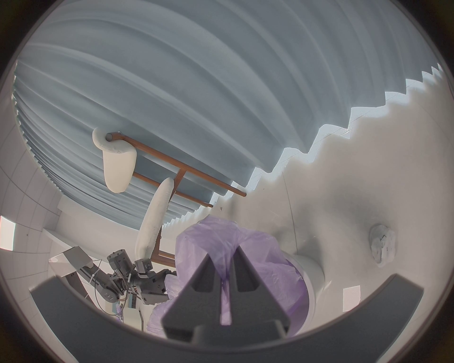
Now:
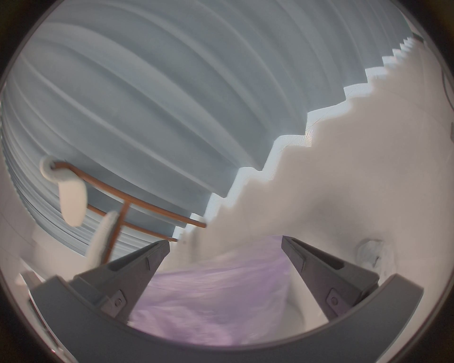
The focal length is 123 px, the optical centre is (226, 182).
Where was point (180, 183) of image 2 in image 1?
[229, 156]
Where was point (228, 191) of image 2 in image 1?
[273, 167]
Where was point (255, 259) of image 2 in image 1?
[292, 226]
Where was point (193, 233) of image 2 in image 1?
[231, 201]
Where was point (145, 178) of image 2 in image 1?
[199, 149]
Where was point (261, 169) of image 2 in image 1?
[307, 152]
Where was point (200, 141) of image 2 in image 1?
[256, 120]
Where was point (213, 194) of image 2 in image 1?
[256, 168]
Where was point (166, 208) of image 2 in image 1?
[213, 176]
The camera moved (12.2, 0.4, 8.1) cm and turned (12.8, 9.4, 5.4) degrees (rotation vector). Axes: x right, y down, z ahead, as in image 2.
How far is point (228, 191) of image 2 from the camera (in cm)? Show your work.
Same point in image 1: (273, 167)
Lens distortion: small
Without the rotation = (273, 167) rotated by (-12.8, -9.4, -5.4) degrees = (251, 191)
Disparity in x = 251 - 228 = 23 px
Pixels from centre = 251 - 226 = 25 px
Depth = (focal length * move right - pixels from centre * move ahead) / disparity = (123 * 12.2 - 25 * 8.1) / 23 = (1500.6 - 202.5) / 23 = 1298.1 / 23 = 56.4 cm
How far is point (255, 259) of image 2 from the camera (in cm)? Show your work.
Same point in image 1: (292, 226)
Lens distortion: too large to triangulate
Depth by eye ~ 35.2 cm
